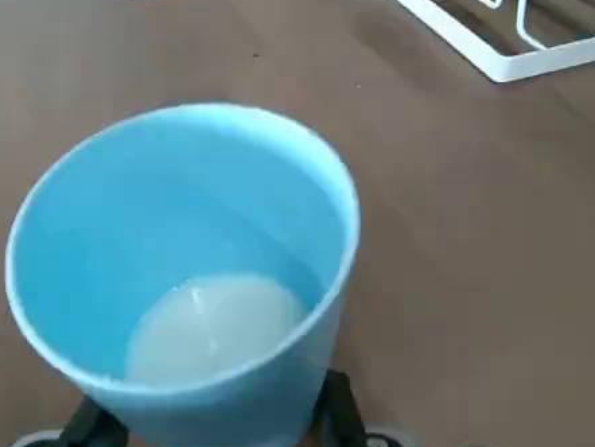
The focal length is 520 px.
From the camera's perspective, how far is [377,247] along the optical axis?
210 mm

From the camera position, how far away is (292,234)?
0.143 meters

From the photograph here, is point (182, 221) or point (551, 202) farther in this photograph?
point (551, 202)

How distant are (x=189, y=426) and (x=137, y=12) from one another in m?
0.349

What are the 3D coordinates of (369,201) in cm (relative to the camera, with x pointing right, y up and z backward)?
(3.0, 1.0, -22.7)

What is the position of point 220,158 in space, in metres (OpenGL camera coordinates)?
(-0.020, 0.017, -0.134)

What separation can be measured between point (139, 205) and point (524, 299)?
0.136m

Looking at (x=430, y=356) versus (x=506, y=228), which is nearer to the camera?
(x=430, y=356)

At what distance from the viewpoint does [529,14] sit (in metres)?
0.330

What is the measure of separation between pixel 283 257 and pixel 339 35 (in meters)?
0.220

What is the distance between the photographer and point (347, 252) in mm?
97

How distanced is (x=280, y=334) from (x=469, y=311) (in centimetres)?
7.2

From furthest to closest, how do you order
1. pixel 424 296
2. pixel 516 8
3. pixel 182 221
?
pixel 516 8 > pixel 424 296 > pixel 182 221

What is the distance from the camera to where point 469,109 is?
0.268m

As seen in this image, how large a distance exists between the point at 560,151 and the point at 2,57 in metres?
0.344

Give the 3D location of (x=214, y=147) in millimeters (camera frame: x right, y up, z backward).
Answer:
(-21, 19, -132)

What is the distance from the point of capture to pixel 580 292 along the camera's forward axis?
7.53 inches

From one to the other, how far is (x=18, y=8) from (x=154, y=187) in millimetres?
355

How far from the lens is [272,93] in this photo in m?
0.288

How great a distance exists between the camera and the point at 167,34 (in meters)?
0.346

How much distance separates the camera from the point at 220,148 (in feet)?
0.433

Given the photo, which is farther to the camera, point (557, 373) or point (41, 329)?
point (557, 373)

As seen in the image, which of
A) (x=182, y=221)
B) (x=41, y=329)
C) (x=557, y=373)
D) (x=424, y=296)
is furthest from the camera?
(x=424, y=296)
